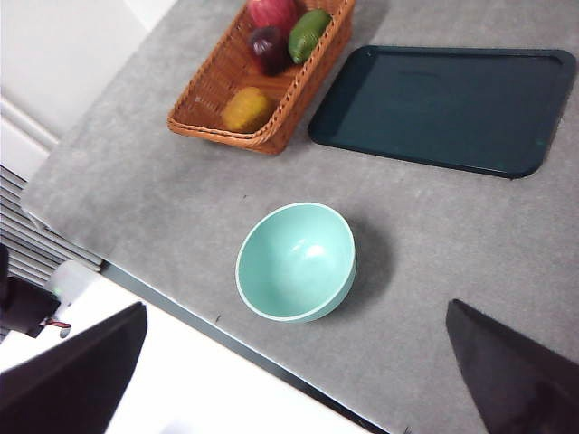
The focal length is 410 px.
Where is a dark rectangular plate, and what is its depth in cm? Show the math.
Location: (442, 109)
Opposite edges: (334, 80), (560, 118)
Size in pixels = sqrt((560 - 334)^2 + (118 - 80)^2) = 229 px
Physical size ≈ 27.2 cm
Distance from the camera = focal length * physical size / size in pixels = 410 * 27.2 / 229 = 48.7 cm
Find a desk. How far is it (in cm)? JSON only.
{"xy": [136, 189], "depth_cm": 62.0}
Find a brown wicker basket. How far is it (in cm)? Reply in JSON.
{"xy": [210, 101], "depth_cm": 60.6}
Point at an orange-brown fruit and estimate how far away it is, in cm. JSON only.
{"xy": [246, 109], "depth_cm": 52.2}
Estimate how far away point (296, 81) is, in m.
0.493
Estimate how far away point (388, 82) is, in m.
0.514
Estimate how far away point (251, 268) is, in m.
0.409
